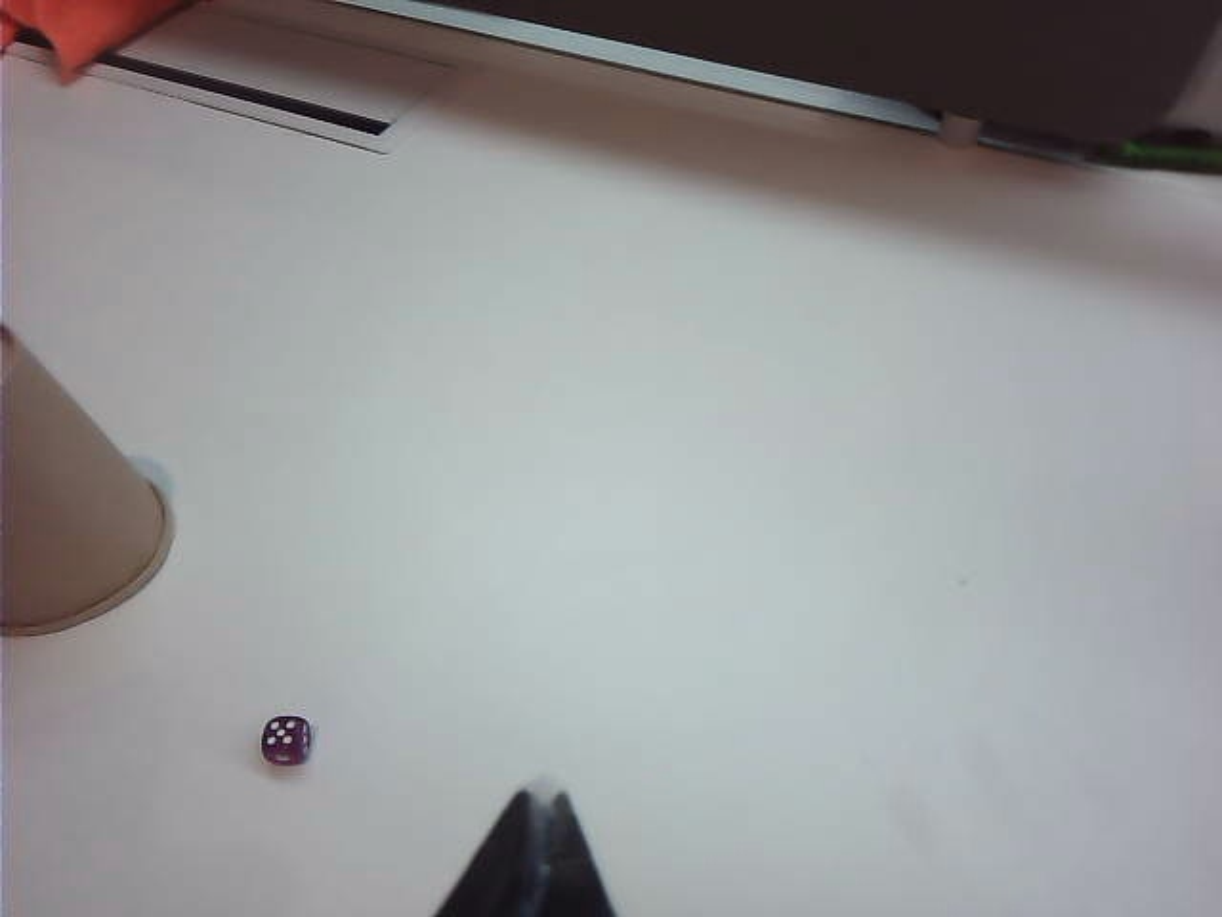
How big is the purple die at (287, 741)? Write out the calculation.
Actual size ≈ 1.6 cm
Edges: (287, 715), (287, 767)
Apparent size = 767 - 715 = 52 px
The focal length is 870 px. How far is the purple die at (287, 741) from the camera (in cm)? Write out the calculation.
Distance = focal length * actual size / apparent size = 870 * 1.6 / 52 = 26.8 cm
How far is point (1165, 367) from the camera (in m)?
0.41
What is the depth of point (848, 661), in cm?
30.7
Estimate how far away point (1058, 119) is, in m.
0.49
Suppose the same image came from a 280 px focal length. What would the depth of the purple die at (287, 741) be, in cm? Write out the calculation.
Distance = focal length * actual size / apparent size = 280 * 1.6 / 52 = 8.6 cm
